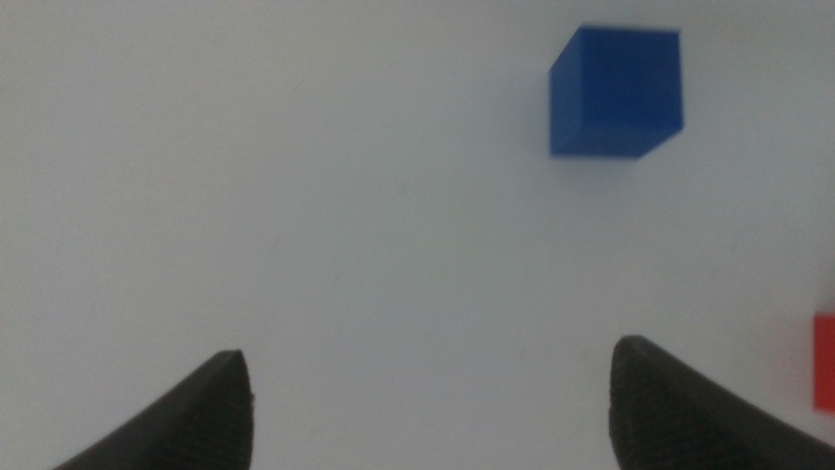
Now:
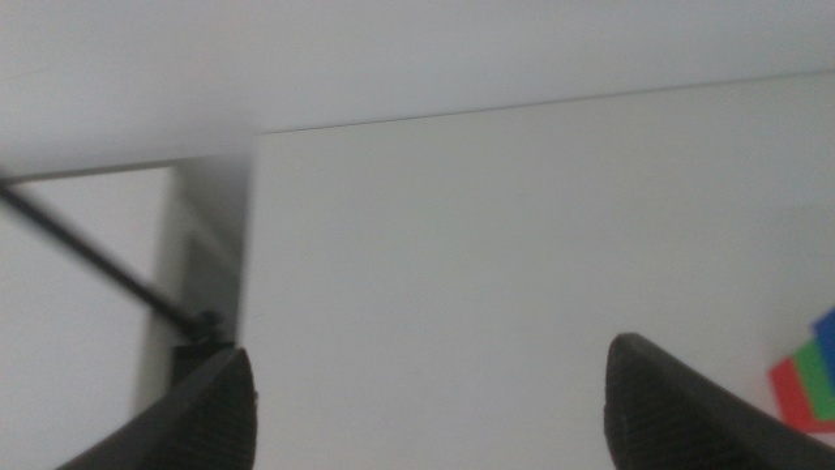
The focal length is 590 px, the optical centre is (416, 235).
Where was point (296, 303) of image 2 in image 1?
[74, 64]
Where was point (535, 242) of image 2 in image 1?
[517, 36]
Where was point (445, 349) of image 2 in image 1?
[336, 194]
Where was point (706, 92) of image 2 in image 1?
out of view
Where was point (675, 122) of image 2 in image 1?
out of view
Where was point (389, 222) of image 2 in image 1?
out of view
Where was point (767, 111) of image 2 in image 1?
out of view
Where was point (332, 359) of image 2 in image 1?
[131, 178]
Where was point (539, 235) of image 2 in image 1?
[525, 26]
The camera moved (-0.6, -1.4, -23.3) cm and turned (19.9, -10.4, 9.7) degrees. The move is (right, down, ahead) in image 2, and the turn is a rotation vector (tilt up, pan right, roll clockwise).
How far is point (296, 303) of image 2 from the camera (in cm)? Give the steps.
Same point in image 1: (74, 64)
Lens distortion: small
With the camera's turn undone = (74, 64) rotated by (-19.9, 10.4, -9.7) degrees = (206, 323)
Shift in x = 206 - 296 = -90 px
Pixels from centre = 206 - 416 = -210 px
Depth = (focal length * move right - pixels from centre * move ahead) / shift = (590 * (-0.6) - (-210) * (-23.3)) / (-90) = (-354 - 4893) / (-90) = -5247 / (-90) = 58.3 cm
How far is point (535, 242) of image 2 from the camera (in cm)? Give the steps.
Same point in image 1: (517, 36)
Lens distortion: small
With the camera's turn undone = (517, 36) rotated by (-19.9, 10.4, -9.7) degrees = (605, 221)
Shift in x = 605 - 535 = 70 px
Pixels from centre = 605 - 416 = 189 px
Depth = (focal length * move right - pixels from centre * move ahead) / shift = (590 * (-0.6) - 189 * (-23.3)) / 70 = (-354 - (-4403.7)) / 70 = 4049.7 / 70 = 57.9 cm
